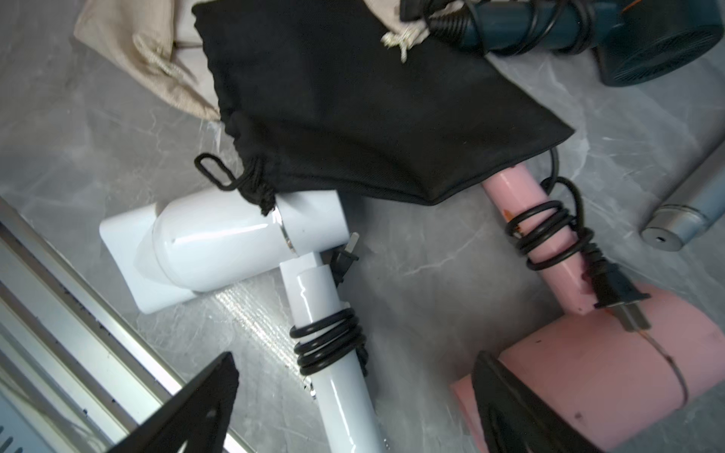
(1) Suppose the dark hair dryer at (x=645, y=36) and a cup placed at the exact middle of the image trade positions. Which way does the dark hair dryer at (x=645, y=36) travel, left or right?
A) right
B) left
Solution: B
(2) Moving the dark hair dryer at (x=645, y=36) away from the photo's centre by pulling: which side is the puller on, right or left?
A) left
B) right
Solution: B
(3) If arms enter from the left and right edges of the photo and the nearer arm always does the grasp, should the left arm take the pink hair dryer at (x=605, y=370)?
A) no
B) yes
Solution: A
